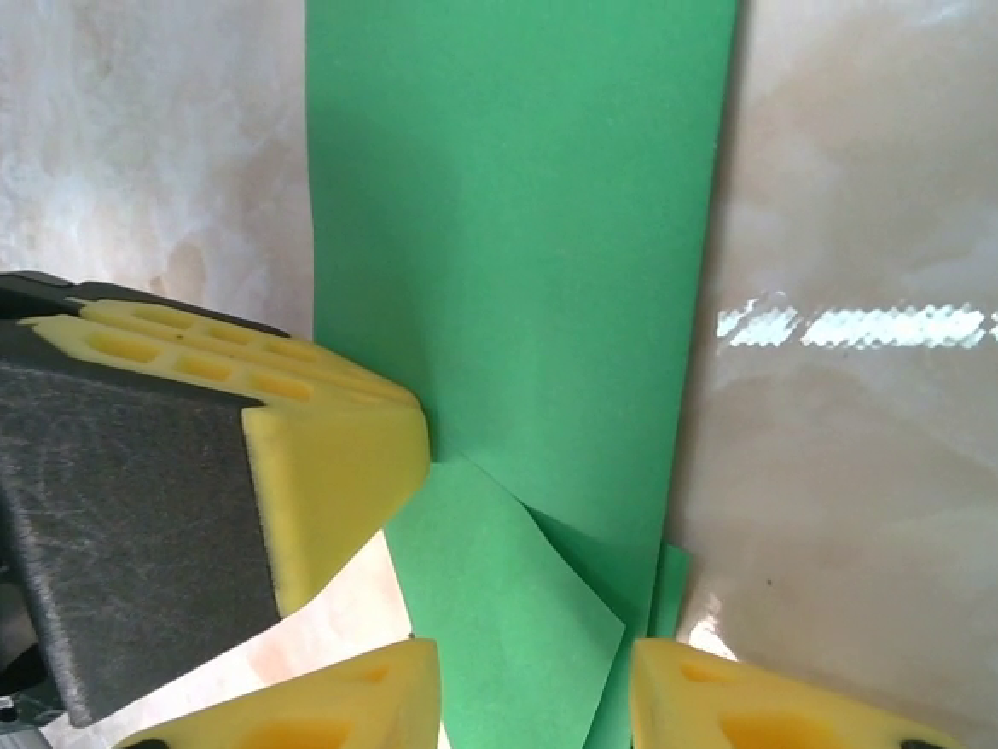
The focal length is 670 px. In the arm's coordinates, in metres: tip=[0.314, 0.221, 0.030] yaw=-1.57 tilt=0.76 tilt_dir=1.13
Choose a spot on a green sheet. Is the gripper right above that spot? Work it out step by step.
Green sheet: at (510, 154)
Spot straight below the gripper: (621, 618)
Offset right in the image ≈ -0.021 m
Offset up in the image ≈ 0.075 m
Image right, in the arm's axes = (cos(yaw), sin(yaw)) = (cos(-1.57), sin(-1.57)) = (0.001, -1.000)
Image up, in the arm's axes = (-sin(yaw), cos(yaw)) = (1.000, 0.001)
Move = offset right × image right + offset up × image up = -0.021 × (0.001, -1.000) + 0.075 × (1.000, 0.001) = (0.075, 0.021) m
Target = tip + move = (0.314, 0.221) + (0.075, 0.021) = (0.389, 0.242) m
Distance to move = √(0.075² + 0.021²) = 0.078 m
Lined up (within 0.02 m)? 0.078 ≥ 0.02, so no
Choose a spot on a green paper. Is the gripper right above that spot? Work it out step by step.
Green paper: at (526, 638)
Spot straight below the gripper: (621, 618)
Offset right in the image ≈ -0.021 m
Offset up in the image ≈ -0.011 m
Image right, in the arm's axes = (cos(yaw), sin(yaw)) = (cos(-1.57), sin(-1.57)) = (0.001, -1.000)
Image up, in the arm's axes = (-sin(yaw), cos(yaw)) = (1.000, 0.001)
Move = offset right × image right + offset up × image up = -0.021 × (0.001, -1.000) + (-0.011) × (1.000, 0.001) = (-0.011, 0.021) m
Target = tip + move = (0.314, 0.221) + (-0.011, 0.021) = (0.303, 0.242) m
Distance to move = √((-0.011)² + 0.021²) = 0.024 m
Lined up (within 0.02 m)? 0.024 ≥ 0.02, so no
